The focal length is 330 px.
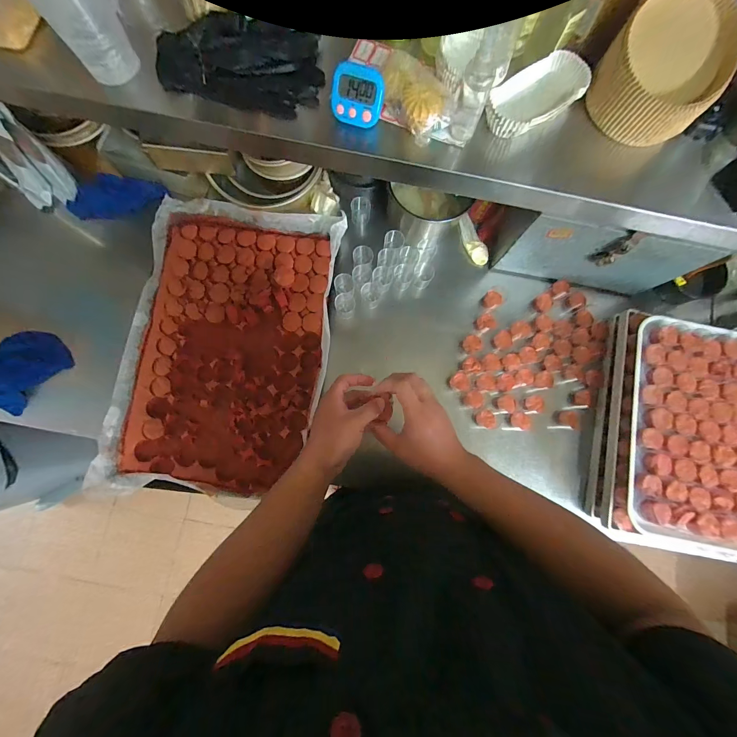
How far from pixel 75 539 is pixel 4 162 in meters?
1.452

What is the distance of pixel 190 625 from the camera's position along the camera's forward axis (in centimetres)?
34.3

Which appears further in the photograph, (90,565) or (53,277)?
(90,565)

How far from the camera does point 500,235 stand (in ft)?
2.456

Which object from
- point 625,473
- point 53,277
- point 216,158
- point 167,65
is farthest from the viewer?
point 53,277

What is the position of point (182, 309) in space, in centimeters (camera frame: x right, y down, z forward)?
(-40.2, -12.7, 70.5)

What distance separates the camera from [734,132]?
1.621 feet

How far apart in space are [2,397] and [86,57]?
2.101 ft

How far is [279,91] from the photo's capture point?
45.8 cm

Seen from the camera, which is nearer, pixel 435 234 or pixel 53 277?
pixel 435 234

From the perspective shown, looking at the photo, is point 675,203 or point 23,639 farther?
point 23,639

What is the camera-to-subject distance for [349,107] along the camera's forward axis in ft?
1.444

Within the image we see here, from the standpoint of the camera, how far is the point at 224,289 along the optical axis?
72.0 cm

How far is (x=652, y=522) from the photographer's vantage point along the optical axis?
1.913 ft

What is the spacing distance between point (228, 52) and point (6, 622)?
7.186 ft

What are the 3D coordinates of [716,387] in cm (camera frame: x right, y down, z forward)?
(67.1, 3.7, 63.0)

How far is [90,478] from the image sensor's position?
612 mm

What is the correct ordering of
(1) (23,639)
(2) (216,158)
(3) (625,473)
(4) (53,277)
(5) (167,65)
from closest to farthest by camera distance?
(5) (167,65) < (3) (625,473) < (2) (216,158) < (4) (53,277) < (1) (23,639)

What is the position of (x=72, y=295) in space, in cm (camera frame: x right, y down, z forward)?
(-86.8, -21.5, 95.6)

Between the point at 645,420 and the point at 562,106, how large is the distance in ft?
1.808

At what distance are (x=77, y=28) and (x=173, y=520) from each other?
57.31 inches

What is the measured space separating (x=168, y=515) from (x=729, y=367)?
1.767 metres

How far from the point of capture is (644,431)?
61.1cm
